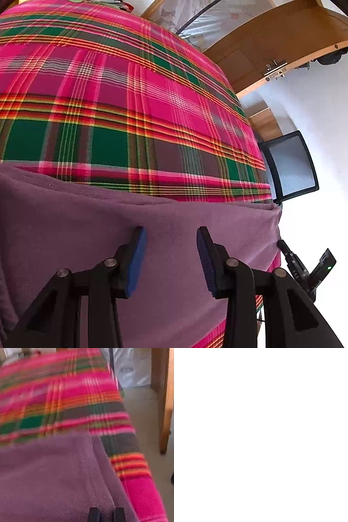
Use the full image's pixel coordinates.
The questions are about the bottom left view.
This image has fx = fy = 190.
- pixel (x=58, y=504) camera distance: 12.7cm.
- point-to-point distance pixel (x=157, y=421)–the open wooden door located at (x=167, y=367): 64.3cm.
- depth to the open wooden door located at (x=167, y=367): 80.1cm.
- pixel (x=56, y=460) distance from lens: 15.8cm.
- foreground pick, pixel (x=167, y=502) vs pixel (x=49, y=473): Pixel (x=49, y=473).
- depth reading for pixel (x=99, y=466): 15.1cm.
